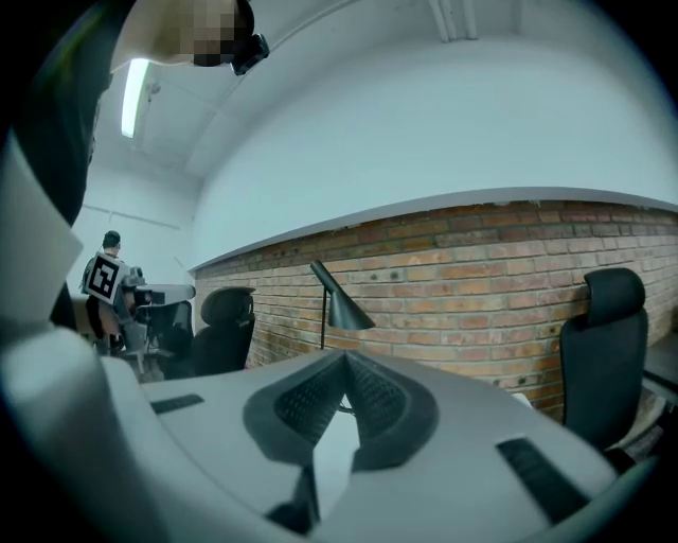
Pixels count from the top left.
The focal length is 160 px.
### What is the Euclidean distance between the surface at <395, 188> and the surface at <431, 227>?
Approximately 20.5 cm

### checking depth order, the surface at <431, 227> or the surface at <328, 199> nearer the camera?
The surface at <431, 227>

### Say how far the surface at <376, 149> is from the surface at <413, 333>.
Approximately 74.3 cm

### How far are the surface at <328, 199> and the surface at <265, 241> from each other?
Approximately 47.8 cm

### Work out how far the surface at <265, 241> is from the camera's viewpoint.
Approximately 87.8 cm

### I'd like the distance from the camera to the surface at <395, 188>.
Approximately 50.3 cm

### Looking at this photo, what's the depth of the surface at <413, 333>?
Approximately 54.7 cm

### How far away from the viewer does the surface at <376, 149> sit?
Approximately 55.8 cm

